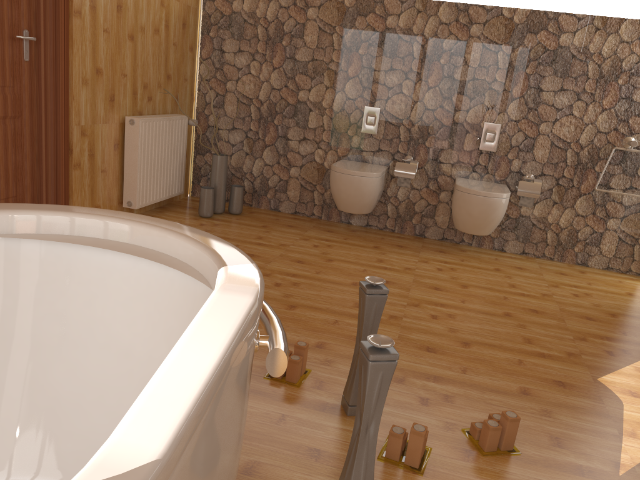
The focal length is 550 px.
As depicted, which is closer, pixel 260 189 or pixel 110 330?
pixel 110 330

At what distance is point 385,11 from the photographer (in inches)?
157

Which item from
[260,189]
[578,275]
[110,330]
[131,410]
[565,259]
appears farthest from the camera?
[260,189]

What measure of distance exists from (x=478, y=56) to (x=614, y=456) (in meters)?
2.89

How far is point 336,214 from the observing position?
4.43m

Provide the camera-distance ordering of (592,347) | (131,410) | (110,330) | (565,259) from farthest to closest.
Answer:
(565,259), (592,347), (110,330), (131,410)

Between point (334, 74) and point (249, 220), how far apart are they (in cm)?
127

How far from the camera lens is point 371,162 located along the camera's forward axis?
4269 mm

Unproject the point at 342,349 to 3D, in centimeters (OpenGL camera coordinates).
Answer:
(9, -46, -233)

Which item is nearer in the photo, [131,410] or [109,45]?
[131,410]

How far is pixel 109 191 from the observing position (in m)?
3.59

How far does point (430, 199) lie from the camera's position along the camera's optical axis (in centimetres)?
423

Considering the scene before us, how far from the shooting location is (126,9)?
341 centimetres

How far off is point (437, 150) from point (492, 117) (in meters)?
0.45

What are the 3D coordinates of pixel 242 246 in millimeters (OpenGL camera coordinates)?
(-493, -42, -3540)

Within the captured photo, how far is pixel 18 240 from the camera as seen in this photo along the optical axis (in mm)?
1294

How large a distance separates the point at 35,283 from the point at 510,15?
358 centimetres

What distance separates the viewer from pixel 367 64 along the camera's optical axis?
13.5 feet

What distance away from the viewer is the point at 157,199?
13.0 feet

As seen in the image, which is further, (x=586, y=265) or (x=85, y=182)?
(x=586, y=265)

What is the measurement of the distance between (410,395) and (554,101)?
2.72 metres

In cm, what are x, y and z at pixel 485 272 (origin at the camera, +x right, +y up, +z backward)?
(109, -22, -364)

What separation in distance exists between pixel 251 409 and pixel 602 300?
2.50m
